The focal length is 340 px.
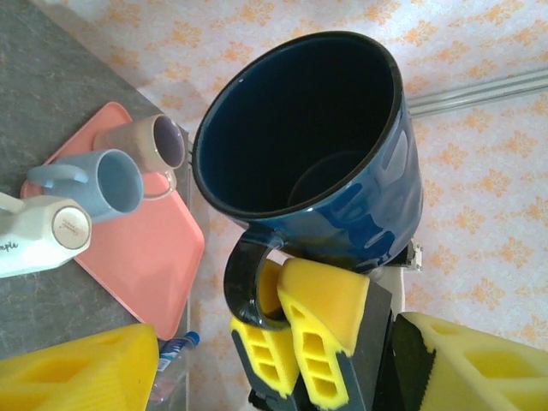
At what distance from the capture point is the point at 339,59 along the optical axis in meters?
0.146

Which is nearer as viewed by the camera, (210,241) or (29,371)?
(29,371)

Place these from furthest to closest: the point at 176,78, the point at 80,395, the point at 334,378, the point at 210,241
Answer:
the point at 210,241 > the point at 176,78 > the point at 334,378 > the point at 80,395

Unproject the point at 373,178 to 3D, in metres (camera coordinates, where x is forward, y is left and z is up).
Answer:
(0.110, -0.034, 0.009)

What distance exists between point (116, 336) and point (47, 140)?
1.564 ft

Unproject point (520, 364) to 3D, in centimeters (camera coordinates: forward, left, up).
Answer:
(6.6, -4.9, -3.1)

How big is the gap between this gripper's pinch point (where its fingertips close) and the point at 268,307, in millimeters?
39

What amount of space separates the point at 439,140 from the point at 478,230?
8.21 inches

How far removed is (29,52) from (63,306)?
345 millimetres

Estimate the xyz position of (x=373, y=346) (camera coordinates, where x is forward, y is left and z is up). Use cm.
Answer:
(14.6, -4.5, -6.1)

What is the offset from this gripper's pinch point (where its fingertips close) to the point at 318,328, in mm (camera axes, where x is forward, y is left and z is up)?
(33, -17, -11)

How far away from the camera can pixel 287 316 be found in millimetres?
133

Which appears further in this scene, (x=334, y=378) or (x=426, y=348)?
(x=334, y=378)

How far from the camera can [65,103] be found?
19.48 inches

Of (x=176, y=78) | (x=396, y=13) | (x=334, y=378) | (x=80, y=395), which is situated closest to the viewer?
(x=80, y=395)

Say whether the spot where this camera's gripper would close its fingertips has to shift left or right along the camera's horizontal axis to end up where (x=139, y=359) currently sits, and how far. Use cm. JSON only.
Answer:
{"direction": "left", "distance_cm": 3.4}

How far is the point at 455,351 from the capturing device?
0.224ft

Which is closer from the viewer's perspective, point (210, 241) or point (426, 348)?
point (426, 348)

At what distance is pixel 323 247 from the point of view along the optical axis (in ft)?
0.438

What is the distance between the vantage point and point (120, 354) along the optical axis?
7.4cm

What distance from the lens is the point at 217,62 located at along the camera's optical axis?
615 mm

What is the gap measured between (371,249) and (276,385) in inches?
2.98

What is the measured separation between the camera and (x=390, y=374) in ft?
0.523

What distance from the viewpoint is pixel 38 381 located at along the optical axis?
7.0 centimetres

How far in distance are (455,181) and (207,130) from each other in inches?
27.03

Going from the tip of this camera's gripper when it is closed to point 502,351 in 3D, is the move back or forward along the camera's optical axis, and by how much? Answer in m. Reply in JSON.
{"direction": "back", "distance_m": 0.024}
